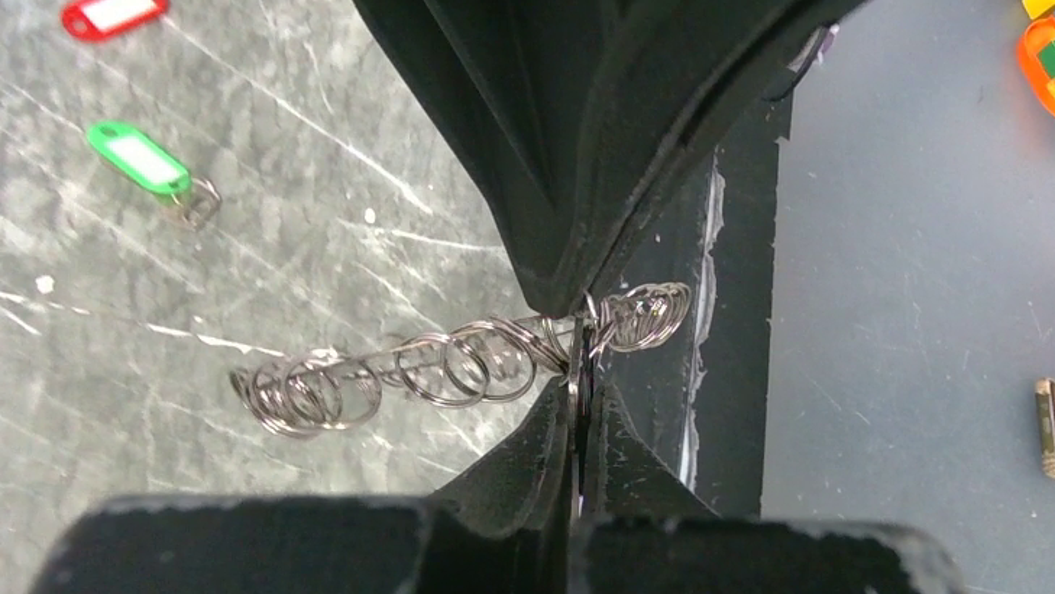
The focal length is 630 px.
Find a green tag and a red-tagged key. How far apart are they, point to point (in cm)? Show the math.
Green tag: pixel (120, 144), depth ≈ 29.6 cm
Red-tagged key: pixel (129, 3), depth ≈ 31.9 cm
Offset across the image ≈ 8.0 cm
Depth offset = 31.9 - 29.6 = 2.3 cm
Distance = √(offset across the image² + depth offset²) = √(8.0² + 2.3²) = 8.3 cm
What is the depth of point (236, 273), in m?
0.307
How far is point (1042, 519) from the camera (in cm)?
46.1
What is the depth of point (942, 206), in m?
0.514
